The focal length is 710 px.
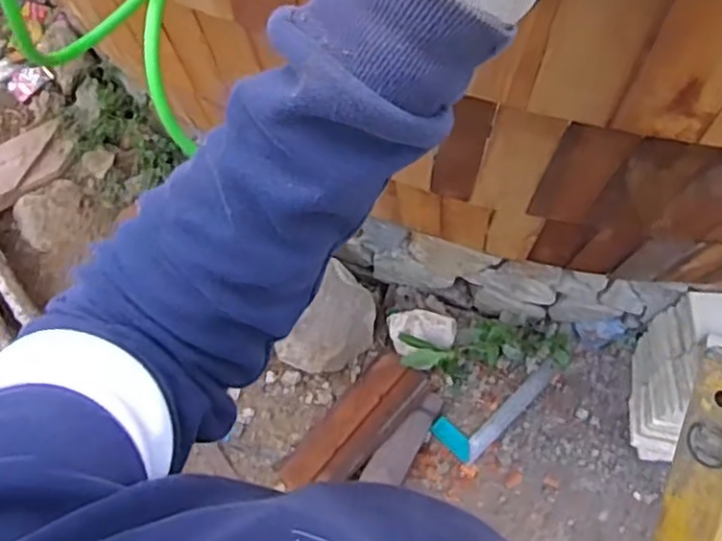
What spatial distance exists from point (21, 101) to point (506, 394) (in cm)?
137.0

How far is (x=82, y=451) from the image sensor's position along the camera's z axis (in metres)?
0.266

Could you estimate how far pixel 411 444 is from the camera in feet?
4.939

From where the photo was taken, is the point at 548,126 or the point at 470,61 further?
the point at 548,126

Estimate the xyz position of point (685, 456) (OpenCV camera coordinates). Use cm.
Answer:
(26.4, 15.1, 58.8)

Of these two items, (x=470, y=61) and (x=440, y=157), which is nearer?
(x=470, y=61)

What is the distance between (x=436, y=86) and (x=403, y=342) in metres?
1.312

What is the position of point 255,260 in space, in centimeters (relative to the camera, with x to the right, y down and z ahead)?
(-4.6, -0.4, 31.0)

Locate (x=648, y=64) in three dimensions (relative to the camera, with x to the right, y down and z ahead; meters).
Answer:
(0.242, -0.174, 0.607)

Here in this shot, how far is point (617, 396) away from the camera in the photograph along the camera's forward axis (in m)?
1.543

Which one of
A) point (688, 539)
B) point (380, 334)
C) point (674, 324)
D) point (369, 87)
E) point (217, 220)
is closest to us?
point (369, 87)

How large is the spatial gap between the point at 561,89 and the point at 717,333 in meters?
0.848

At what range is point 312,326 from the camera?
1.522 meters

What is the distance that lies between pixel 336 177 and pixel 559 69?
42.6 cm

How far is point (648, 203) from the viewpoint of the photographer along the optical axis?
0.927 meters

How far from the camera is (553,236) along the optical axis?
1.190 meters

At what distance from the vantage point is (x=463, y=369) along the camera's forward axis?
1.583 meters

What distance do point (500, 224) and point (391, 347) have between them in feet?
1.603

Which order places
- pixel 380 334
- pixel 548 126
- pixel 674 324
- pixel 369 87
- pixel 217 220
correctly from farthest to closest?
pixel 380 334 > pixel 674 324 > pixel 548 126 > pixel 217 220 > pixel 369 87

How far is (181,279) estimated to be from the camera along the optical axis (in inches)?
12.47

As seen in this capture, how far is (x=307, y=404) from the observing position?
1.569 m

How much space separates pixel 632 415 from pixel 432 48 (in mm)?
1422

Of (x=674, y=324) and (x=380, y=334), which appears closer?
(x=674, y=324)
